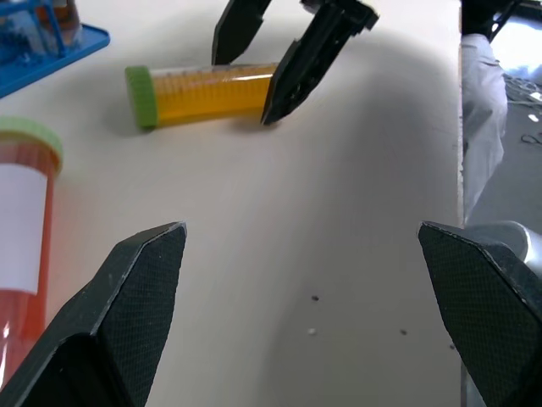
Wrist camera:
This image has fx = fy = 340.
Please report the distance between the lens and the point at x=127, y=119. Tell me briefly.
Relative to the camera, the point at x=127, y=119 sits at a depth of 20.8 centimetres.
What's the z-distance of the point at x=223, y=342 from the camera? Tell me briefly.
The camera is separated from the point at x=223, y=342 by 11.9 centimetres.
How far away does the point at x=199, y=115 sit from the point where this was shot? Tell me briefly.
The point at x=199, y=115 sits 21.7 centimetres from the camera.
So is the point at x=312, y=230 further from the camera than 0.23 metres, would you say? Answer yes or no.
No.
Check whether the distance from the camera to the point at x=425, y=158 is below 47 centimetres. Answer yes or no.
Yes.
